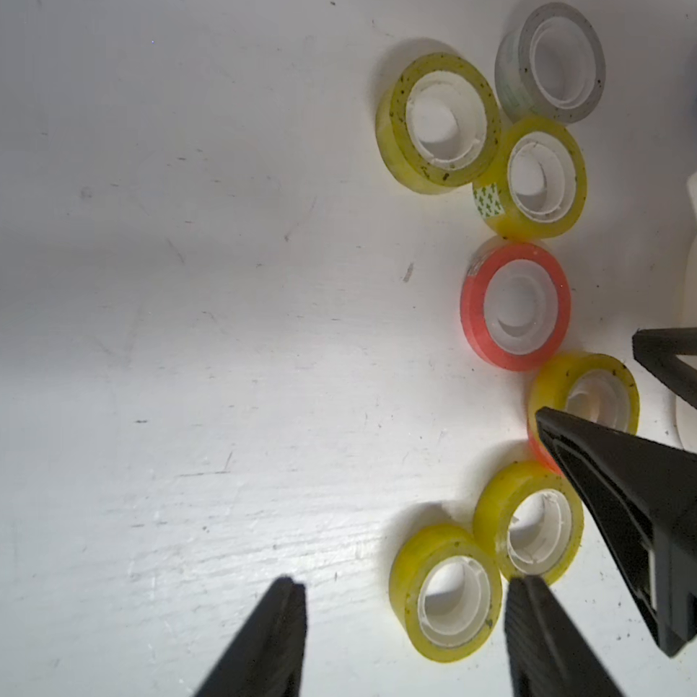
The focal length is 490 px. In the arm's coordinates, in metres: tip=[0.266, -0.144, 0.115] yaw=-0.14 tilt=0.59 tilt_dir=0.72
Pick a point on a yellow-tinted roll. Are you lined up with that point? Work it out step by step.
Yellow-tinted roll: pixel (449, 620)
Spot straight below the gripper: (306, 451)
Gap right in the picture ≈ 0.058 m
Gap up in the picture ≈ -0.073 m
Picture right, in the arm's axes = (cos(yaw), sin(yaw)) = (cos(-0.14), sin(-0.14)) = (0.990, -0.140)
Picture up, in the arm's axes = (-sin(yaw), cos(yaw)) = (0.140, 0.990)
Move = gap right × picture right + gap up × picture up = 0.058 × (0.990, -0.140) + (-0.073) × (0.140, 0.990) = (0.047, -0.080) m
New position = tip + move = (0.266, -0.144) + (0.047, -0.080) = (0.313, -0.224) m
Length of the move = √(0.047² + (-0.080)²) = 0.093 m
Lined up (within 0.02 m)? 0.093 ≥ 0.02, so no
